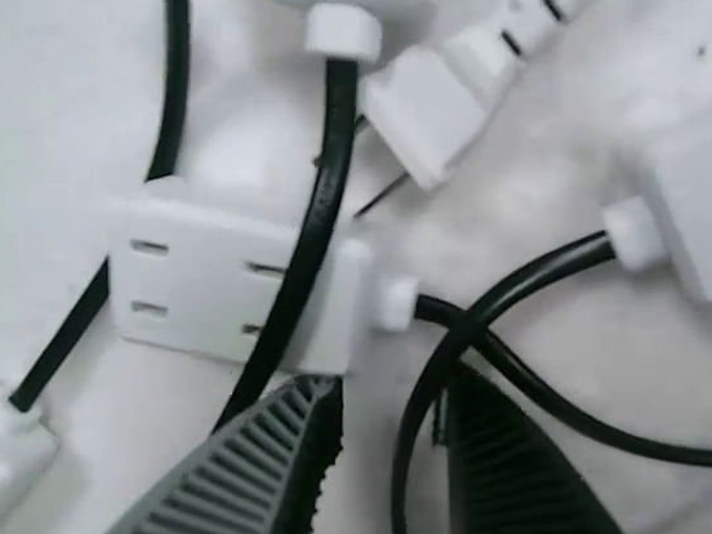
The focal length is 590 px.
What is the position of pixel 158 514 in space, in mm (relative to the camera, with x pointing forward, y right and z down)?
(85, -28, 35)

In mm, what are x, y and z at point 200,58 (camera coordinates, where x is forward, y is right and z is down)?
(105, -28, -37)

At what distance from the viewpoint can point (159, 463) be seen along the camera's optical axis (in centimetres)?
13.9

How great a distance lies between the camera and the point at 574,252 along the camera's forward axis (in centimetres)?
9.0

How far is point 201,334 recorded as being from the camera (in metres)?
0.111

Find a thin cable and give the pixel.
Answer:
(401,502)

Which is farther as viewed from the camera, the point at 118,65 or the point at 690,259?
the point at 118,65

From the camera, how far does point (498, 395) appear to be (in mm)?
106

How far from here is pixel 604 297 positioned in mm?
99

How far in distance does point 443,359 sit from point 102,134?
78mm

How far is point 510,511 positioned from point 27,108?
0.372ft

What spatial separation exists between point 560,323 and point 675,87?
0.041 metres

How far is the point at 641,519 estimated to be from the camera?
113 millimetres

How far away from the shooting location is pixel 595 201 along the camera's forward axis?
0.096m

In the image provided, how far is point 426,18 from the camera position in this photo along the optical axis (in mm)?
93

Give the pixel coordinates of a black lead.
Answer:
[319, 218]

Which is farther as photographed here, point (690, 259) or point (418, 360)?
point (418, 360)
